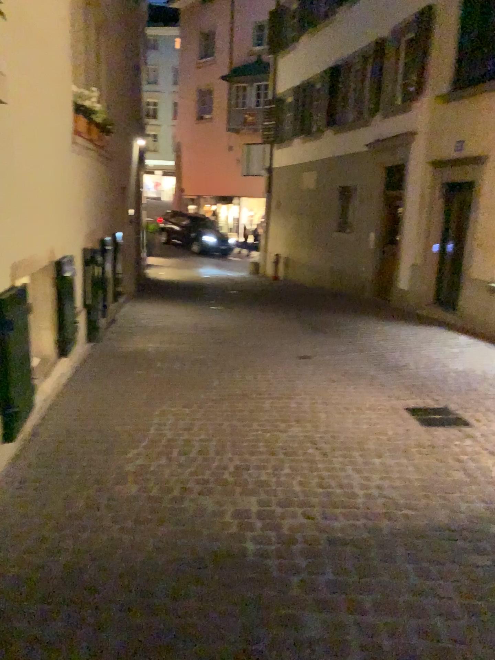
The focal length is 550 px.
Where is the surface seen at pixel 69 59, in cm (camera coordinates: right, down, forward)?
(-155, -231, 478)

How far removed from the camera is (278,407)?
4.40 m

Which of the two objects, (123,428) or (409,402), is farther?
(409,402)

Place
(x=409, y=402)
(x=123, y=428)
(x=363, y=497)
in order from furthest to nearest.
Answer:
(x=409, y=402)
(x=123, y=428)
(x=363, y=497)

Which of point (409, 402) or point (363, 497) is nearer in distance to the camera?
point (363, 497)

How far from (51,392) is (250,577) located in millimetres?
2741

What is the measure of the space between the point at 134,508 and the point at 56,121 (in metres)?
3.13

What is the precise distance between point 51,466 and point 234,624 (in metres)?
1.59

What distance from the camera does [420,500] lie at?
9.73 ft

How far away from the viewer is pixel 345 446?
3.68 m

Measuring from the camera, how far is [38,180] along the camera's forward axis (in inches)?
148

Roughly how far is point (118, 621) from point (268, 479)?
1334 millimetres

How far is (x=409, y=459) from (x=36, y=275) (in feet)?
9.31

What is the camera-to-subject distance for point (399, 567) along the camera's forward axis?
2.33m

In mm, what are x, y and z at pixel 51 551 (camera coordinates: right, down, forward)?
(-821, 965, 2299)

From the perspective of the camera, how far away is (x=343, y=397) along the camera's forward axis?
4758 mm

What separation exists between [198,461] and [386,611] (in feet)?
4.97

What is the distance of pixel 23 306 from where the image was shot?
314 cm

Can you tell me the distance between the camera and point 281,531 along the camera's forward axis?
102 inches

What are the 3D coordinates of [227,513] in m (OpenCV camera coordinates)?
(-0.10, 0.95, 2.72)

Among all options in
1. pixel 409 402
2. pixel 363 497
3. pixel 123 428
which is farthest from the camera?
pixel 409 402

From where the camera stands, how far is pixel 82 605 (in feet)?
6.54
